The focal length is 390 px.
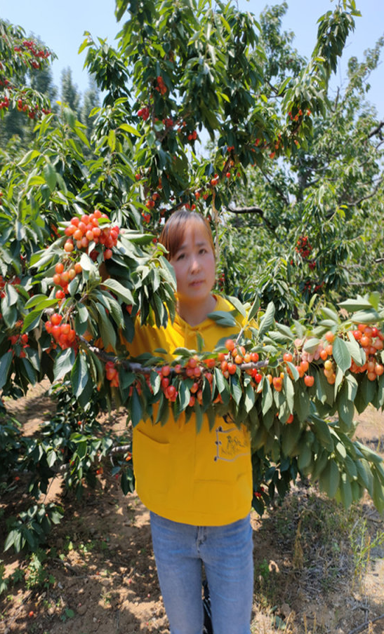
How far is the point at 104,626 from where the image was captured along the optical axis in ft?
7.41

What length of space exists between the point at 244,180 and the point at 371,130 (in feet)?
17.8

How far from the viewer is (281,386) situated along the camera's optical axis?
107cm

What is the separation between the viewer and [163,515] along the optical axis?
52.2 inches

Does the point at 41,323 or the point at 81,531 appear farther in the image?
the point at 81,531

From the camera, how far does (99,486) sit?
3566 mm

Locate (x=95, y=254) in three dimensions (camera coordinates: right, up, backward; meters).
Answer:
(-0.25, 0.16, -1.00)

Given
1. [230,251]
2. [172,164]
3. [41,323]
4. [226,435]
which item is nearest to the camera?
[41,323]

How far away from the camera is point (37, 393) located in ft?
17.8

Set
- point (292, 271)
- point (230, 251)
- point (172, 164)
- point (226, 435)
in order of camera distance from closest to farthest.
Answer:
point (226, 435)
point (172, 164)
point (292, 271)
point (230, 251)

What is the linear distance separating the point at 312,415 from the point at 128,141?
1246 mm

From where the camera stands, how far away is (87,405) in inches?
40.2

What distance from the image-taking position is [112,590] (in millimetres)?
2506

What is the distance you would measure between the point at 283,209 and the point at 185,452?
491 centimetres

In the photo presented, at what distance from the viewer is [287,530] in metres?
2.96

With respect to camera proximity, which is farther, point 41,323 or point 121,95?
point 121,95

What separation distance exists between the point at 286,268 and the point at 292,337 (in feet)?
5.60

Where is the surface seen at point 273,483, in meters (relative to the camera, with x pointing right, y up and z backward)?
(0.43, -0.88, -2.05)

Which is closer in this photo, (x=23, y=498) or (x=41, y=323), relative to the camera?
(x=41, y=323)

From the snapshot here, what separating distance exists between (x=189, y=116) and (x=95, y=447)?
2.08 m

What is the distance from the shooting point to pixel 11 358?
3.57 ft

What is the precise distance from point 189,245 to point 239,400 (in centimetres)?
53

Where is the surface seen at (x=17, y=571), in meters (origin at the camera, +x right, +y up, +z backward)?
(-1.14, -1.67, -2.53)
